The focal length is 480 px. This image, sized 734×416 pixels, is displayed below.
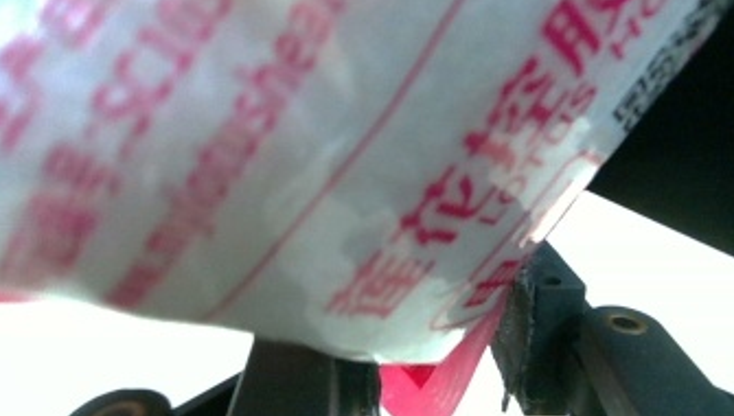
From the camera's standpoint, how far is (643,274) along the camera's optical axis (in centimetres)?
25.0

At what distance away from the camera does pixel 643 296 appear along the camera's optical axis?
23.4cm

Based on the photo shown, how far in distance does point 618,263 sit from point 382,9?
0.863 feet

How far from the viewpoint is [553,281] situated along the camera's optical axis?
76 millimetres

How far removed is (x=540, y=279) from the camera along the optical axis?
7.5 centimetres

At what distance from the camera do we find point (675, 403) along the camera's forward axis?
5.4cm

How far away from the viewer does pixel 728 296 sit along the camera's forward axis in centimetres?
24.2

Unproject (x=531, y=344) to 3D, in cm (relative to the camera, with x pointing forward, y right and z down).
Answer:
(7.6, 2.7, 2.2)

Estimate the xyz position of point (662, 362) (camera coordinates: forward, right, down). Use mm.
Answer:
(61, 40, 21)

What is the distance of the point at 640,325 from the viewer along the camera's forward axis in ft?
0.23

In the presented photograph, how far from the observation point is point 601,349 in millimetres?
65

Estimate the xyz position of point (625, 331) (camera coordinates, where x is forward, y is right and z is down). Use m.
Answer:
(0.069, 0.039, 0.019)

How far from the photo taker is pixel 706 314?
22.6 cm
